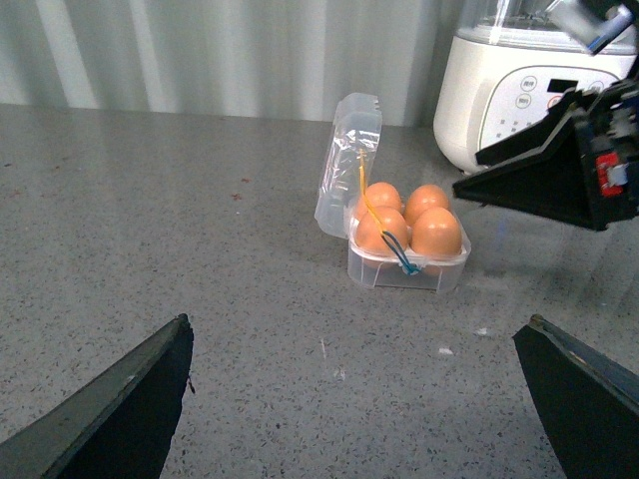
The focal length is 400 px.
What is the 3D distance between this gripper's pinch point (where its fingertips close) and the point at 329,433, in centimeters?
14.7

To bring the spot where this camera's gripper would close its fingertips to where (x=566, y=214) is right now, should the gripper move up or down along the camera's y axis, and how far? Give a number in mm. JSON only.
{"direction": "up", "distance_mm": 40}

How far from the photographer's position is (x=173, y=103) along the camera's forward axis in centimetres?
74.9

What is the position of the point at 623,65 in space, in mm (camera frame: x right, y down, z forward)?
(341, -202, 442)

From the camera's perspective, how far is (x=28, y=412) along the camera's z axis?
0.224 meters

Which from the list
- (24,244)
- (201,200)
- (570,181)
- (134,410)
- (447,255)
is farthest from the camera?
(201,200)

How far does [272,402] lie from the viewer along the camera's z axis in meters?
0.237

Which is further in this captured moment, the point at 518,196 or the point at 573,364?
the point at 518,196

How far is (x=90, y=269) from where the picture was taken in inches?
13.21

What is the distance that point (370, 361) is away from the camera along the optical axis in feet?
0.876

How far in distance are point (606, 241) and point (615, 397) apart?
0.434m

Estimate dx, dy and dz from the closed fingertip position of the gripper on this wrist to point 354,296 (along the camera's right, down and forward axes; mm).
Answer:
(20, 20, 221)

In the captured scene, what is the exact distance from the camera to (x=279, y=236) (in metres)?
0.396

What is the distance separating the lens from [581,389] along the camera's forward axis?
80 millimetres

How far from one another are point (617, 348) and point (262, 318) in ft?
0.858

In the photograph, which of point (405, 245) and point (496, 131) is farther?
point (496, 131)

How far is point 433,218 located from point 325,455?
0.193 metres

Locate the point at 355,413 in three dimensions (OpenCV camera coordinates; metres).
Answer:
(0.022, 0.099, 0.233)

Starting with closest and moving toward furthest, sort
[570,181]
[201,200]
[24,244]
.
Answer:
[570,181], [24,244], [201,200]

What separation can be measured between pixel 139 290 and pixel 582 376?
308 millimetres

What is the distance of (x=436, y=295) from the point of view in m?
0.329

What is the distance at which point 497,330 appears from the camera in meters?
0.298

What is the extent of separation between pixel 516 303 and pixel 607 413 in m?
0.276

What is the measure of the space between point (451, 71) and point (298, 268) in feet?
1.241

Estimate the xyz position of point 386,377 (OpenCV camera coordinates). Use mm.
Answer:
(44, 85, 256)

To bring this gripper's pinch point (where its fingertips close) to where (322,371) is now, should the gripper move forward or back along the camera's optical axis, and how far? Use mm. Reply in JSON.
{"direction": "forward", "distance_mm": 156}

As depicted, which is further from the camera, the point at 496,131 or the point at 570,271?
the point at 496,131
